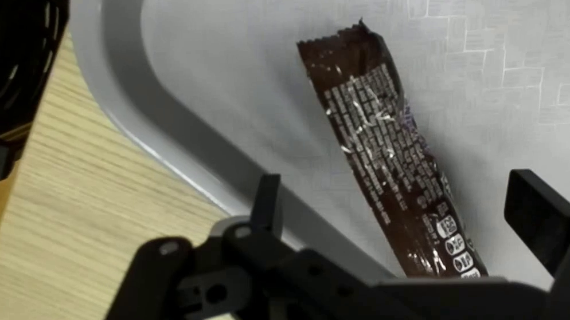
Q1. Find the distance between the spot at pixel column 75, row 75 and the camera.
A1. about 180 millimetres

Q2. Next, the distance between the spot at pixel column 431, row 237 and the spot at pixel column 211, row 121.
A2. about 101 millimetres

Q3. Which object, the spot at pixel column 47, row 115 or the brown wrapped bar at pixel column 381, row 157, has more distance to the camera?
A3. the spot at pixel column 47, row 115

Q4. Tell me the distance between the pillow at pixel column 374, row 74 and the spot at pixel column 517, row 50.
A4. This image doesn't seem to have a pillow in it.

